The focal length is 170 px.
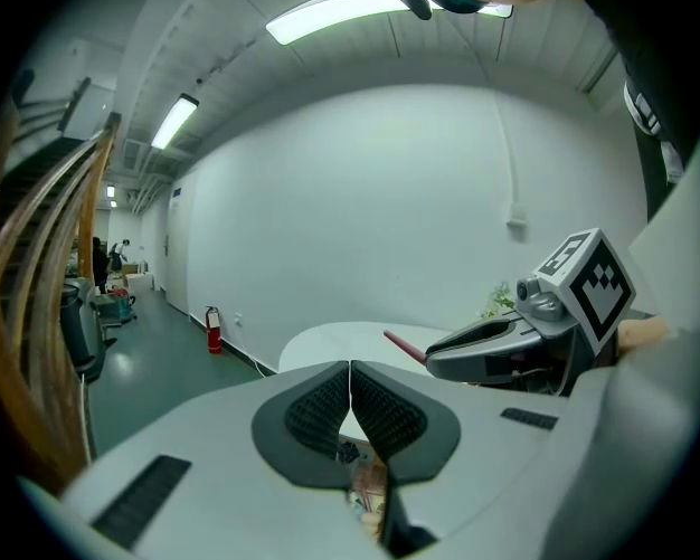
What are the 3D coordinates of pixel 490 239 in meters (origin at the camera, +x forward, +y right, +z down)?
(0.643, 0.649, -0.183)

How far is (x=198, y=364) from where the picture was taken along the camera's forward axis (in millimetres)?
1140

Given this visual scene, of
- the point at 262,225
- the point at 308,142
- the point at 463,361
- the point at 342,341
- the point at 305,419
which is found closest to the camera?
the point at 305,419

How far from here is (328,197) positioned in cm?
91.4

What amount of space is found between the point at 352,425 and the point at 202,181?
2610mm

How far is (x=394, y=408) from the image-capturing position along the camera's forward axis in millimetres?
66

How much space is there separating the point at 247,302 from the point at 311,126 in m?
1.406

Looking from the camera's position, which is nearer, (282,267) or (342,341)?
(342,341)

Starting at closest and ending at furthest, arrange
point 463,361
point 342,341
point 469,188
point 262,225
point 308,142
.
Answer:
point 463,361
point 342,341
point 469,188
point 308,142
point 262,225

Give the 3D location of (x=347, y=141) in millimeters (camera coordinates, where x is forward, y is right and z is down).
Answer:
(841, -14, -829)

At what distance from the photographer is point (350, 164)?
0.849 metres

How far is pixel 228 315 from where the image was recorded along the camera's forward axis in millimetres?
1370

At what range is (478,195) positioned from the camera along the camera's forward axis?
64.2 cm

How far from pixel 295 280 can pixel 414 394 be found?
41.02 inches

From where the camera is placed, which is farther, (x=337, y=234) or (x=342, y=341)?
(x=337, y=234)

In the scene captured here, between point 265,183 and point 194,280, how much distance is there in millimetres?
1549

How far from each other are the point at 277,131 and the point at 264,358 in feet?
6.057

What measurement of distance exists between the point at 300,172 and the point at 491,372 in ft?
4.077

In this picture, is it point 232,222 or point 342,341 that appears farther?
point 232,222

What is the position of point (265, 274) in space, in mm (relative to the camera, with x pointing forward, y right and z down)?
(1134, -603, -39)

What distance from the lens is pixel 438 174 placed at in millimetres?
698

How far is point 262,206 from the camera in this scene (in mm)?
1105

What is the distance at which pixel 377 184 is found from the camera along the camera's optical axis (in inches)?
31.91
